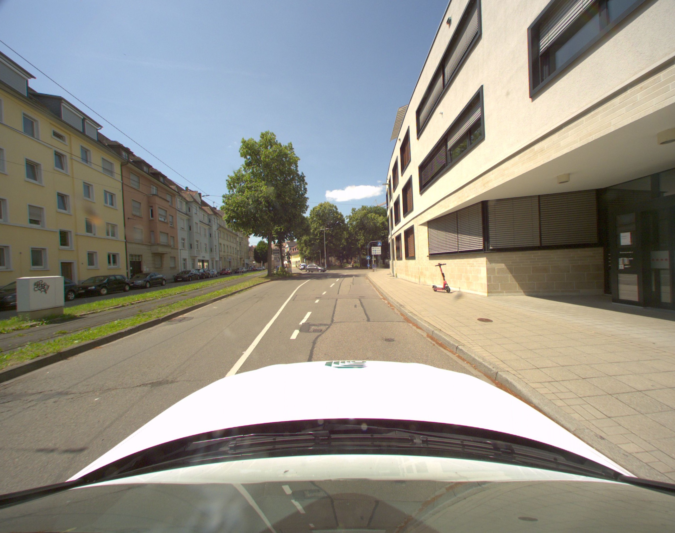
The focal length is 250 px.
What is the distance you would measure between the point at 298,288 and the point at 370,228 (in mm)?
49541

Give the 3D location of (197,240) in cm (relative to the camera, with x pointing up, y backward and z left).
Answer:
(453, -4681, 2676)

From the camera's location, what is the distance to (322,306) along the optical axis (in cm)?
908

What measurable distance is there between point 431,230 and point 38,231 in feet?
87.4

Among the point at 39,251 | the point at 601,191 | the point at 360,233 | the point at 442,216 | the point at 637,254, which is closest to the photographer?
the point at 637,254

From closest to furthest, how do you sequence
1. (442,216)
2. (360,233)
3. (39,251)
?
(442,216)
(39,251)
(360,233)

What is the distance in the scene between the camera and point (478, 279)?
935cm

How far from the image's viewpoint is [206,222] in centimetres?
5555

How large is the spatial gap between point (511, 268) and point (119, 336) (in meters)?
11.6

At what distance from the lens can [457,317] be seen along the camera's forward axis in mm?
6026

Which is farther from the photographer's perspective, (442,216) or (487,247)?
(442,216)

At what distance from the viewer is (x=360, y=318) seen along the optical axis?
7.09 metres

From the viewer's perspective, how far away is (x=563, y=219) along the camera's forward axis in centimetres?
828

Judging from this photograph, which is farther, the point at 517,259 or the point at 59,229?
the point at 59,229

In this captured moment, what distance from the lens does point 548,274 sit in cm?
839

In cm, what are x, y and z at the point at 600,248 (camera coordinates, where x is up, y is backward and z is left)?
(50, -797, -814)

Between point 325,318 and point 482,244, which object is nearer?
point 325,318

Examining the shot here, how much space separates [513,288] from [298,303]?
307 inches

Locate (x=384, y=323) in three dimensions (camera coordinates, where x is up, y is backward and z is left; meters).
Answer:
(-1.46, -6.43, -1.08)

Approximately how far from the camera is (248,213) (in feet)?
85.8

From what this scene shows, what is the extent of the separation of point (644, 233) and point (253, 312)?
10815 millimetres

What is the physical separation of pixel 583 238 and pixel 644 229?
228 cm

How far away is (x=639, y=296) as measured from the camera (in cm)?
601
